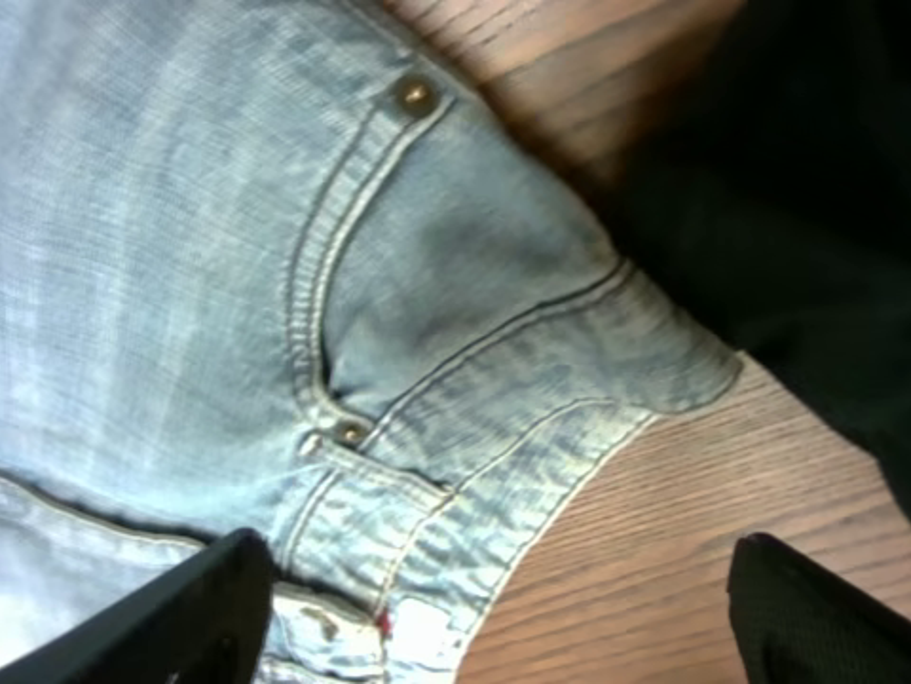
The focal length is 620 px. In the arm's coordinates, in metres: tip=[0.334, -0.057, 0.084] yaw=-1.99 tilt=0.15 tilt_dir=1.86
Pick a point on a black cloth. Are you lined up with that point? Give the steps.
Black cloth: at (860, 217)
Where the gripper would land: (536, 321)
Error right in the image ≈ 0.064 m
Error up in the image ≈ 0.037 m
Image right, in the arm's axes = (cos(yaw), sin(yaw)) = (cos(-1.99), sin(-1.99)) = (-0.407, -0.913)
Image up, in the arm's axes = (-sin(yaw), cos(yaw)) = (0.913, -0.407)
Move = error right × image right + error up × image up = 0.064 × (-0.407, -0.913) + 0.037 × (0.913, -0.407) = (0.008, -0.073) m
Target = tip + move = (0.334, -0.057) + (0.008, -0.073) = (0.342, -0.130) m
Length of the move = √(0.008² + (-0.073)²) = 0.073 m
Lined up (within 0.02 m)? 0.073 ≥ 0.02, so no
